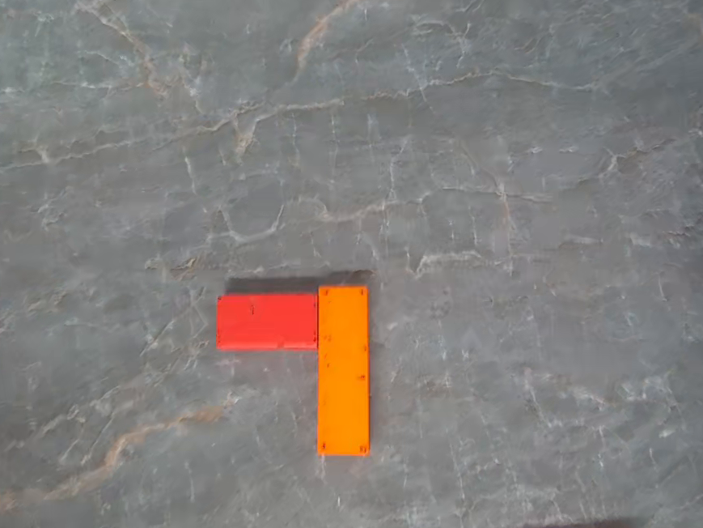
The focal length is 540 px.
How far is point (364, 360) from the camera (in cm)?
31.2
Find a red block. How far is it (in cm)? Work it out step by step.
Position in the image: (258, 320)
Opposite edges: (216, 323), (316, 321)
Apparent span = √((316 − 216)² + (323 − 321)²) = 100 px
Real span ≈ 5.9 cm
Depth = focal length × real span / apparent span = 540 × 5.9 / 100 = 31.9 cm
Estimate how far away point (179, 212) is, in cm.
35.2
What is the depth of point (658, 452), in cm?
30.4
